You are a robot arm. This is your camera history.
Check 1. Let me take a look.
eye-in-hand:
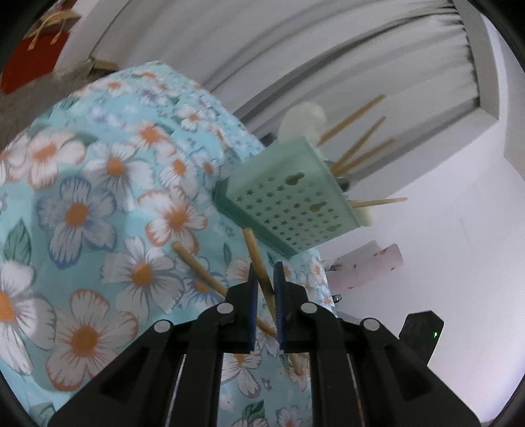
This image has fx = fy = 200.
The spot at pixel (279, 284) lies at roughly four inches from the camera.
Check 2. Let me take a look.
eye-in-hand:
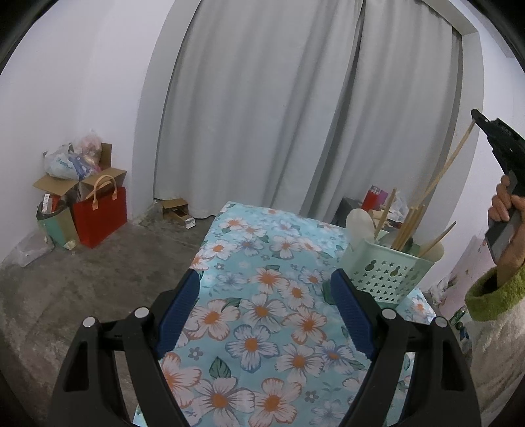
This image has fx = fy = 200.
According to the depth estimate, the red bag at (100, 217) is thirty-three inches from the camera.
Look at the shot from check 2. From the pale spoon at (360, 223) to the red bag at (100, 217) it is forty-seven inches.
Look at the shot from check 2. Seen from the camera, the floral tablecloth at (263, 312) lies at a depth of eleven inches.
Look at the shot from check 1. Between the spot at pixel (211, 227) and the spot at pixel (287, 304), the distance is six inches.
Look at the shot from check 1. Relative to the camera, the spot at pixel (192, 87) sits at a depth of thirteen inches.
